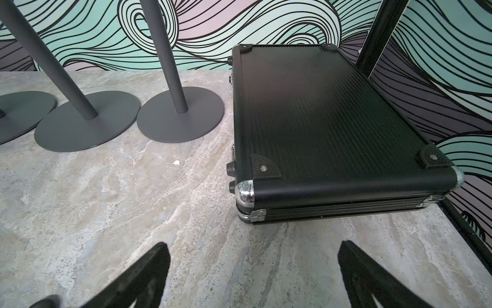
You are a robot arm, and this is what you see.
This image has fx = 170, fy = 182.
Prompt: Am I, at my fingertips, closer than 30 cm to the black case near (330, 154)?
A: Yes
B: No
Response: A

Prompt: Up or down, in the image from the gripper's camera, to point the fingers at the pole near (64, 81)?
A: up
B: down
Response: A

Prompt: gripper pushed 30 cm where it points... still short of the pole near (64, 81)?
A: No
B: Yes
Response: A

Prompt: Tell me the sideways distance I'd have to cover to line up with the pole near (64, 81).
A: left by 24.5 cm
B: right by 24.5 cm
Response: A

